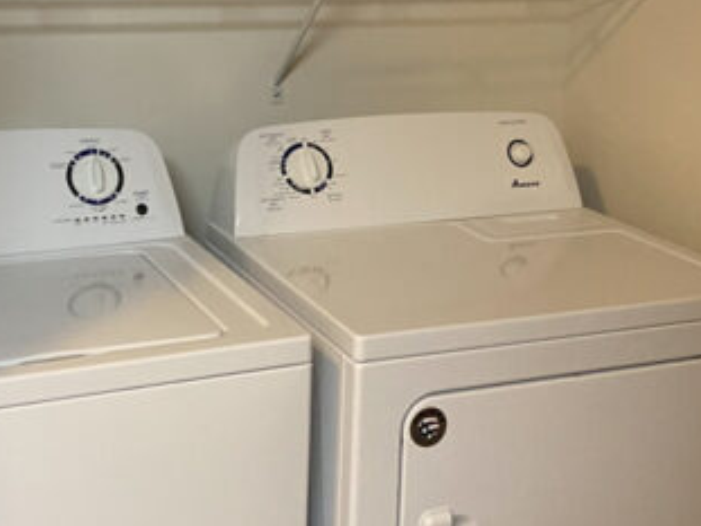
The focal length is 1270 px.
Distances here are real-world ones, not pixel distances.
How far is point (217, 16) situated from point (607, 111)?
2.56ft

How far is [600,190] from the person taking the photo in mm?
2533

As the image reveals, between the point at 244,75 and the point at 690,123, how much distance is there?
79cm

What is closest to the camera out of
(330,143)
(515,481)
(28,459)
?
(28,459)

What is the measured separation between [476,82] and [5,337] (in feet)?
4.05

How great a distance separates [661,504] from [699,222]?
574 mm

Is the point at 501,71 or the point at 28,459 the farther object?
the point at 501,71

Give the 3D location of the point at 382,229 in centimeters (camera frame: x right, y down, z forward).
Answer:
(5, -6, 218)

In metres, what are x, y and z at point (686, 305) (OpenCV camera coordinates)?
(0.48, 0.06, 1.85)

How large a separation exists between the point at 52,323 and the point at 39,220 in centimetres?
37

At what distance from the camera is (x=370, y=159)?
2.20 m

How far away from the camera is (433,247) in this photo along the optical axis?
209 cm

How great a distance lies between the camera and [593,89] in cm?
252

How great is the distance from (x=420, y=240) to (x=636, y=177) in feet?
1.74

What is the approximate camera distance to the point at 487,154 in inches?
91.1

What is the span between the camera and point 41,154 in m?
2.00

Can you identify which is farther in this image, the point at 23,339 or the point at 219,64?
the point at 219,64

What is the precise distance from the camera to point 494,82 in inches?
99.9

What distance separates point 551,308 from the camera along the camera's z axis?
178 cm

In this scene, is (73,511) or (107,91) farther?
(107,91)

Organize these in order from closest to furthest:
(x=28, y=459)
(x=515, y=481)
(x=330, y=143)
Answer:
1. (x=28, y=459)
2. (x=515, y=481)
3. (x=330, y=143)

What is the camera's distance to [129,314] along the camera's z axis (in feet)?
5.57

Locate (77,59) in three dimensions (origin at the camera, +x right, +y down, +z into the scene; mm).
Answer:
(-468, -348, 2159)
